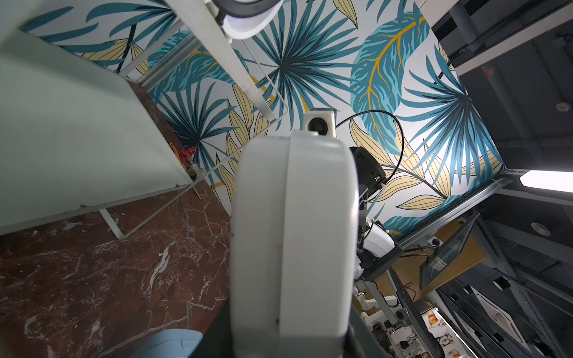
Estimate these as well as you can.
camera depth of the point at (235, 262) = 6.2 centimeters
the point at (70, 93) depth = 22.2 centimeters
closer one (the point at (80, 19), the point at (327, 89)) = the point at (80, 19)
